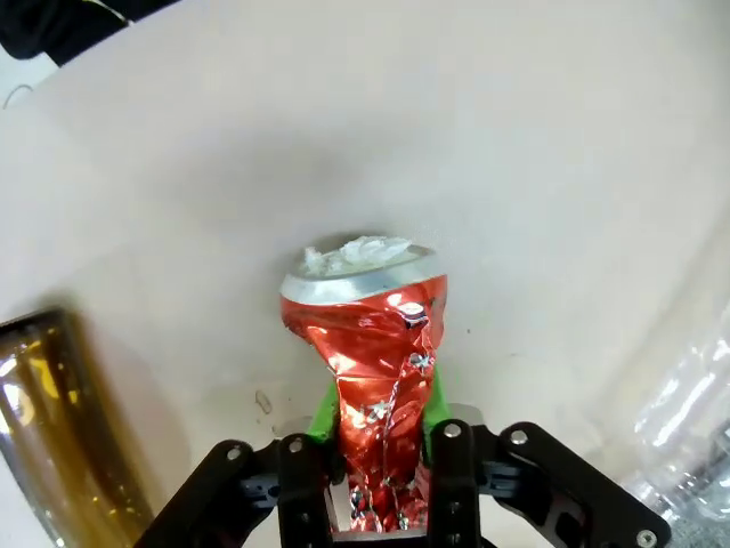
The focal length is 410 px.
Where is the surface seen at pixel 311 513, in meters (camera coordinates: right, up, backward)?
(-0.012, -0.050, -0.079)

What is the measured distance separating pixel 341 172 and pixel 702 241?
188mm

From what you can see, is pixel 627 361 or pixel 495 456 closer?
pixel 495 456

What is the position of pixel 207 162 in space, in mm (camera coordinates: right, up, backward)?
(-60, 44, -144)

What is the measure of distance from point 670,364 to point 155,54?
0.285 meters

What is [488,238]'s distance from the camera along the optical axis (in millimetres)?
156

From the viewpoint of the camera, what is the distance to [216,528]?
0.083 m

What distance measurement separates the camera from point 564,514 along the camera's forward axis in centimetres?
7.8

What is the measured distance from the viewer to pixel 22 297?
143 mm

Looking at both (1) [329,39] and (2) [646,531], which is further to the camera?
(1) [329,39]

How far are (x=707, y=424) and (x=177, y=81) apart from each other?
339mm

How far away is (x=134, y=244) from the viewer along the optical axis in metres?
0.146

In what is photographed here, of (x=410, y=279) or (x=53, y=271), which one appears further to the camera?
(x=53, y=271)

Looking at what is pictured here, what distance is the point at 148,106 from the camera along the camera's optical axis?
5.46 inches

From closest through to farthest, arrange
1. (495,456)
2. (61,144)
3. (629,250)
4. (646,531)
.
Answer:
(646,531)
(495,456)
(61,144)
(629,250)

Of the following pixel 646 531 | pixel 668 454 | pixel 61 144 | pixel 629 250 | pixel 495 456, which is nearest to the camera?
pixel 646 531

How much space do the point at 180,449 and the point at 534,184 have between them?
187 mm

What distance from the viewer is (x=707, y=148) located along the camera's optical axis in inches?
6.28

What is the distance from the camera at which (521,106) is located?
0.150 m

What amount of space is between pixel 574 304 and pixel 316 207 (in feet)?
0.378

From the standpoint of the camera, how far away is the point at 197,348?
153mm

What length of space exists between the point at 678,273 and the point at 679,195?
0.039 meters

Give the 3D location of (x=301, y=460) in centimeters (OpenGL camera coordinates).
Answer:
(-1.6, -4.5, -9.6)
